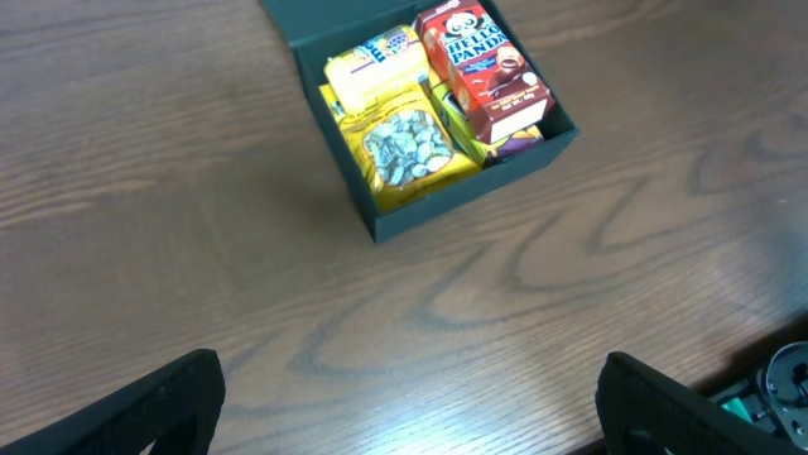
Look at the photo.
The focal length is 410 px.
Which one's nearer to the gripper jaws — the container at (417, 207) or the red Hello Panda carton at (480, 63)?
The container
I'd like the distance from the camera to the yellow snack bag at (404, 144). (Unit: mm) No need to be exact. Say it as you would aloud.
Three hundred ninety-five millimetres
